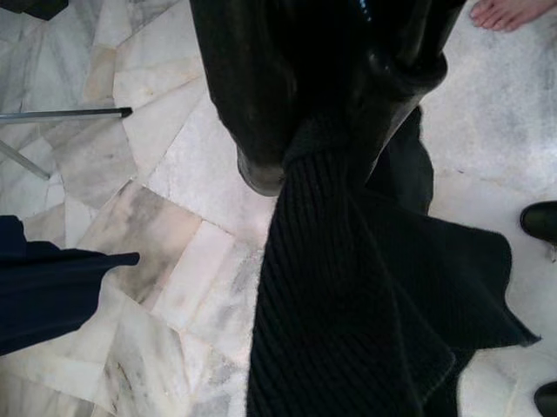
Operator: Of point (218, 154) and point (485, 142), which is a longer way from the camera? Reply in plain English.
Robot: Comparing point (485, 142) and point (218, 154), the more distant object is point (218, 154).
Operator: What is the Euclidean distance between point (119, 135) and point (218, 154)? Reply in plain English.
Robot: As the crow flies, point (119, 135) to point (218, 154) is 36.4 cm.
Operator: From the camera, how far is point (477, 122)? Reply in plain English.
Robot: Point (477, 122) appears at a camera distance of 65.6 cm.
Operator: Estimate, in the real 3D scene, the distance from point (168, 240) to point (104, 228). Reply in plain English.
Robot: The Euclidean distance from point (168, 240) to point (104, 228) measures 25.0 cm.
